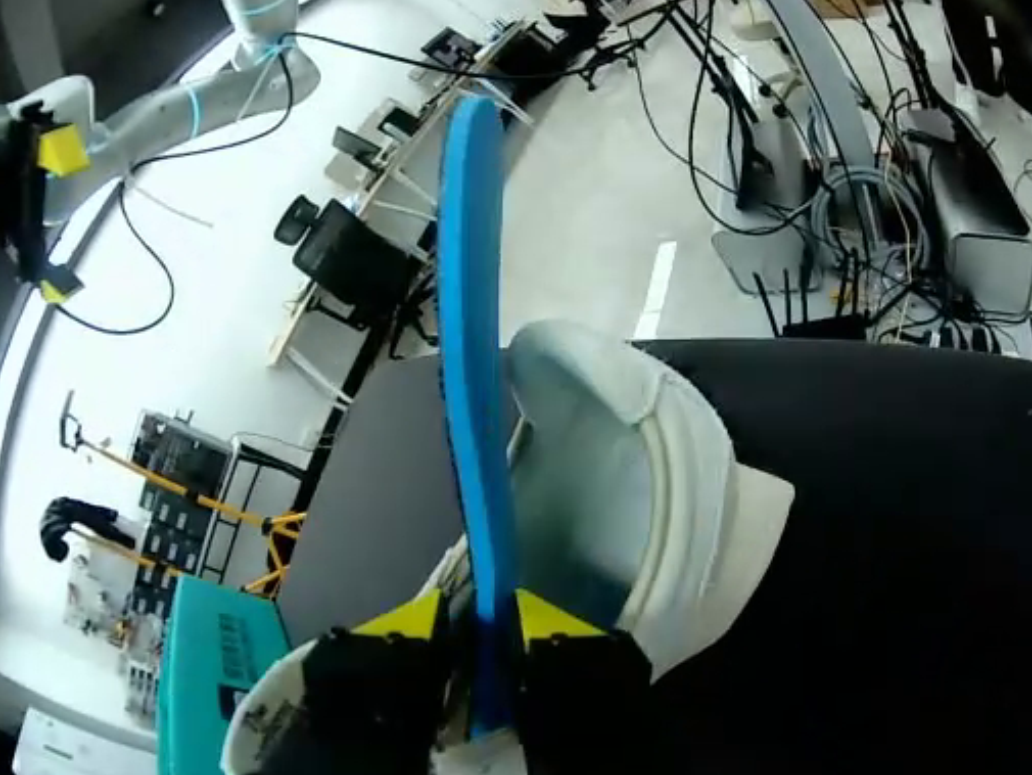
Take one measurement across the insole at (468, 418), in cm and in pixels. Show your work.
Real span ≈ 1.3 cm
Opposite edges: (446, 419), (503, 417)
Span in the image = √((503 - 446)² + (419 - 417)²) = 57 px
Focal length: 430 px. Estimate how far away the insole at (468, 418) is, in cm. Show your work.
Distance from the camera = focal length · real span / span in the image = 430 · 1.3 / 57 = 9.8 cm
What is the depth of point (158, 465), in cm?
209.7
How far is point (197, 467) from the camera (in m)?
2.236
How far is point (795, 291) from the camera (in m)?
0.710
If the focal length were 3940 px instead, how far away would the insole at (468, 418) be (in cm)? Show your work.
Distance from the camera = focal length · real span / span in the image = 3940 · 1.3 / 57 = 89.9 cm
